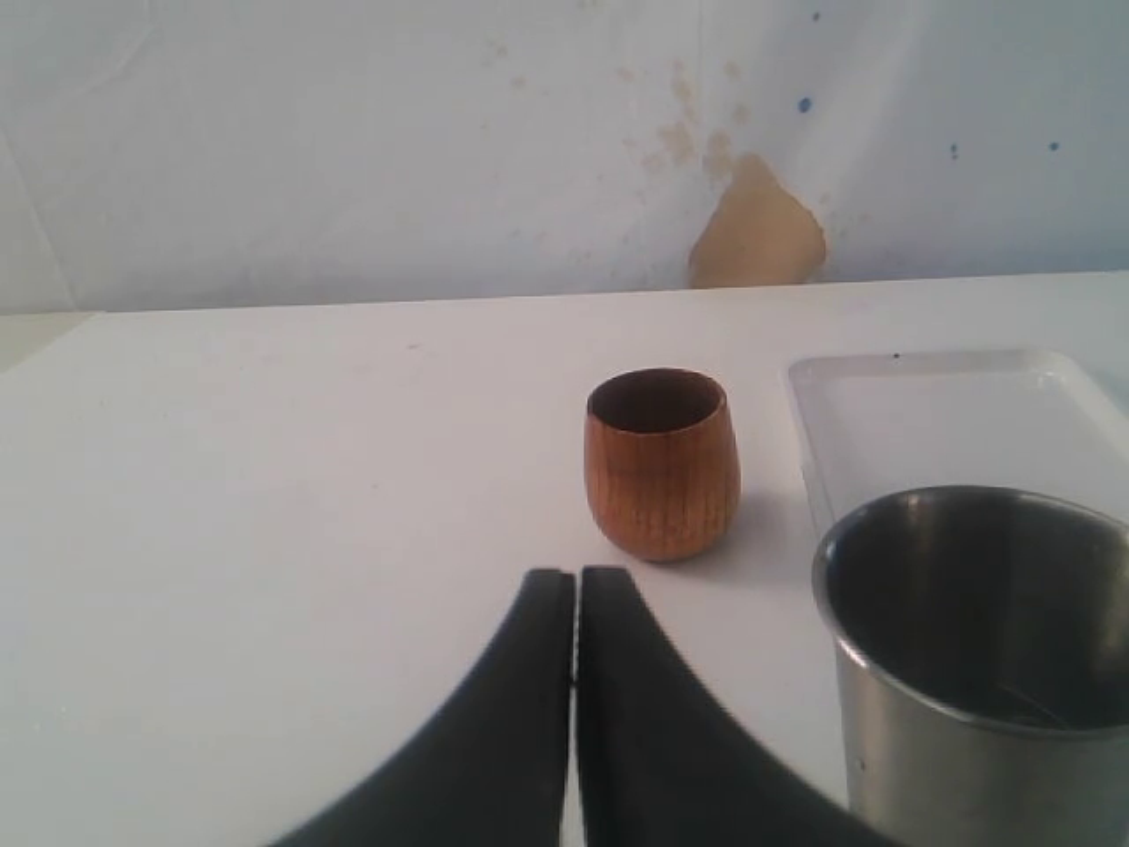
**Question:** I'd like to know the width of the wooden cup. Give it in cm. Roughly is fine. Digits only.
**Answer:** 7

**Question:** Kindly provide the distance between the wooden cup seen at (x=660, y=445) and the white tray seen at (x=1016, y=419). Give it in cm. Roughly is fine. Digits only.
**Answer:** 24

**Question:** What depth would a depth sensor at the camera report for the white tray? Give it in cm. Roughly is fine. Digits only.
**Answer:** 49

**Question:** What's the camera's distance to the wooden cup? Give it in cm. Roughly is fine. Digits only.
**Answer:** 38

